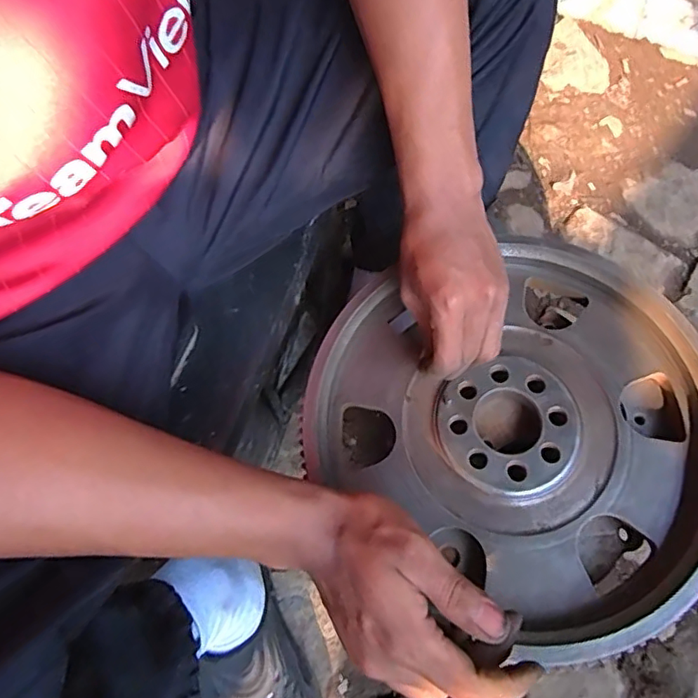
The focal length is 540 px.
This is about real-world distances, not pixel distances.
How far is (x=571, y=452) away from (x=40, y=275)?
387 mm

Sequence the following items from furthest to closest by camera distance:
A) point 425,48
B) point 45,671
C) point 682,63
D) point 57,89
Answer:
1. point 682,63
2. point 425,48
3. point 45,671
4. point 57,89

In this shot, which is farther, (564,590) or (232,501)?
(564,590)

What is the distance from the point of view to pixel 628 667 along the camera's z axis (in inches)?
24.04

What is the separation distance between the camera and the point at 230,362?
485mm

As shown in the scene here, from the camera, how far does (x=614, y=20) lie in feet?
3.146

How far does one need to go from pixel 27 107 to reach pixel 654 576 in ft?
1.471

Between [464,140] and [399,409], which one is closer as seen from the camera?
[464,140]

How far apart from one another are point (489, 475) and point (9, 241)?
350 mm

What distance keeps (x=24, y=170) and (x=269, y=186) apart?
0.202 metres

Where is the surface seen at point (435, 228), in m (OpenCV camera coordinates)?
(0.061, -0.086, 0.376)

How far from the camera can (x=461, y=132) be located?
1.190ft

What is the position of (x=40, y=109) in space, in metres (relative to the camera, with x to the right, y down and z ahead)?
(-0.131, -0.102, 0.228)

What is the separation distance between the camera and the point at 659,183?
2.676 ft

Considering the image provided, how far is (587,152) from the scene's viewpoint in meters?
0.840

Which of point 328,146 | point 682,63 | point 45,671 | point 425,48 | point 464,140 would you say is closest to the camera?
point 45,671

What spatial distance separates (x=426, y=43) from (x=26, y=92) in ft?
0.744

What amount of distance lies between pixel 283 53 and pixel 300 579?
53.3 centimetres

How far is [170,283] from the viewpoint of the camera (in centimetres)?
39.6

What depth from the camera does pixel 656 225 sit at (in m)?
0.788

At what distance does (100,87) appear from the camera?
0.235 metres

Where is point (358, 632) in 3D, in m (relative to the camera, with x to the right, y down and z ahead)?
(0.006, 0.157, 0.318)

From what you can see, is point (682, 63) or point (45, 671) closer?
point (45, 671)
